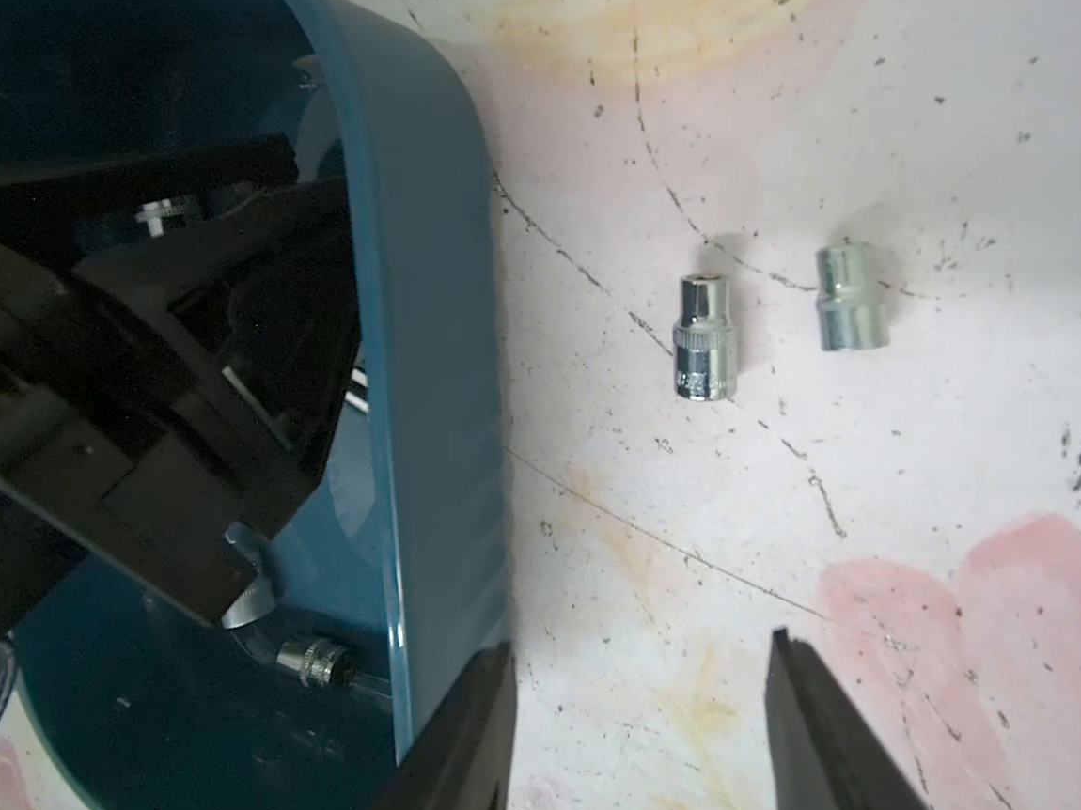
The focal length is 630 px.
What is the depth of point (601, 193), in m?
0.18
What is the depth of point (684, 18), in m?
0.16
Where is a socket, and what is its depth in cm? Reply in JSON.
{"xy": [705, 335], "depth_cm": 15.9}
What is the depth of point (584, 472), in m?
0.20
